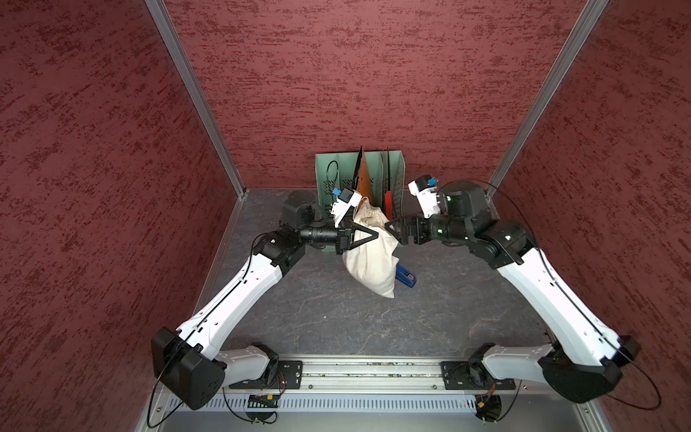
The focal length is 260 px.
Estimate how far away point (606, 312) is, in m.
0.699
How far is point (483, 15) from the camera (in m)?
0.736
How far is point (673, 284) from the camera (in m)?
0.552
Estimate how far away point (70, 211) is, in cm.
51.5
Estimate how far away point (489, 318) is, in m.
0.868
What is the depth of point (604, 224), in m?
0.704
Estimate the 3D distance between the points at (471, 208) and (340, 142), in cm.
71.5
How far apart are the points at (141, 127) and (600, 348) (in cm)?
105.8
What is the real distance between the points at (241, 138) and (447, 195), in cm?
89.1
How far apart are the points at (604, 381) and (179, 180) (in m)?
1.085
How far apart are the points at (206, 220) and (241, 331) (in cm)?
44.1
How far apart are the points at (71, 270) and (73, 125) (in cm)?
28.9
